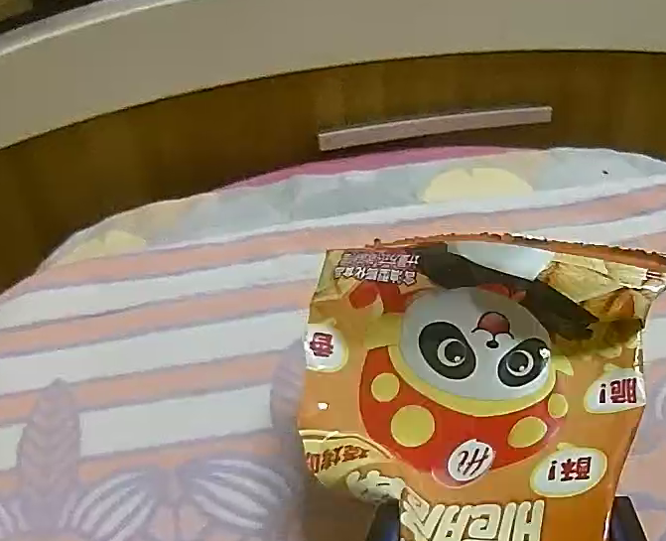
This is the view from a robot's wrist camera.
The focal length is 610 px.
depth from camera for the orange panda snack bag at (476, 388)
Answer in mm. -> The orange panda snack bag at (476, 388) sits about 125 millimetres away.
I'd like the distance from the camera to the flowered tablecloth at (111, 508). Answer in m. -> Roughly 0.178 metres from the viewpoint.
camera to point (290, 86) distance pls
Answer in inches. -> The depth is 12.9 inches.
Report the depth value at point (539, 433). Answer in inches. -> 4.5 inches.
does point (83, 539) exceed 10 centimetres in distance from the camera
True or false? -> True
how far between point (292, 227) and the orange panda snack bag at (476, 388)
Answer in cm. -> It's about 17.3 centimetres.
